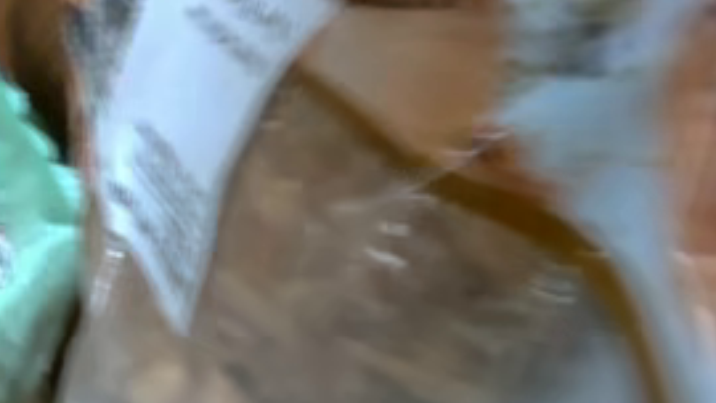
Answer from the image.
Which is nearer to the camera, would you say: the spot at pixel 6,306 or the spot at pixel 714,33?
Weighing the spot at pixel 6,306 against the spot at pixel 714,33 for camera distance, the nearer is the spot at pixel 714,33.
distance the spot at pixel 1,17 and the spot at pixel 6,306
The 3D distance between the spot at pixel 1,17 and the spot at pixel 6,306 comes to 96 millimeters.
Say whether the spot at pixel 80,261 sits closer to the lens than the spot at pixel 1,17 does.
Yes.
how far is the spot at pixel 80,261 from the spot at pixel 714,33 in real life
A string stretched from the spot at pixel 714,33 to the spot at pixel 80,261 would measure 131 millimeters.
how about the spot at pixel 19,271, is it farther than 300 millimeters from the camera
No.
